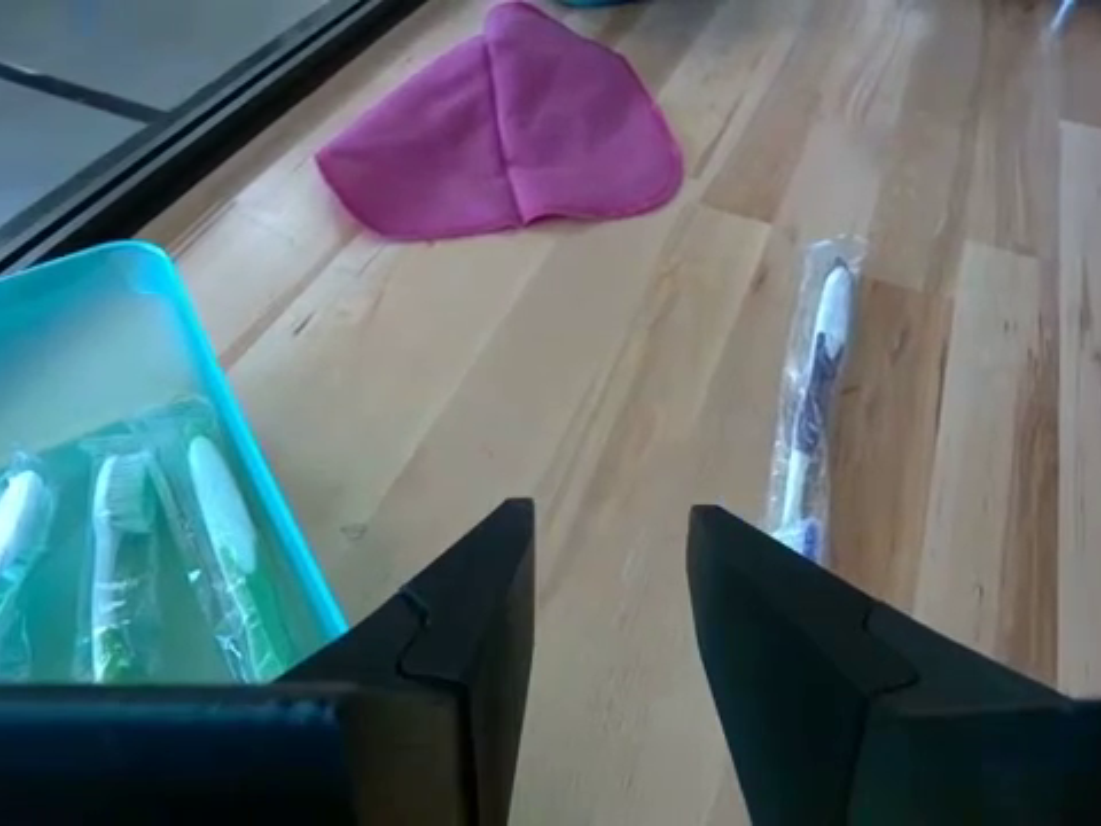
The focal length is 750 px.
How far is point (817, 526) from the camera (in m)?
0.26
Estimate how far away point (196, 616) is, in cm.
22.8
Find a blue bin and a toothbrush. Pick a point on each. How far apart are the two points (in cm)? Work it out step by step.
Blue bin: pixel (19, 365), depth ≈ 25.6 cm
Toothbrush: pixel (125, 560), depth ≈ 23.5 cm
Offset across the image ≈ 8.1 cm
Depth offset = 25.6 - 23.5 = 2.1 cm
Straight-line distance = sqrt(offset across the image^2 + depth offset^2) = sqrt(8.1^2 + 2.1^2) = 8.4 cm
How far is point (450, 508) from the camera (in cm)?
26.0
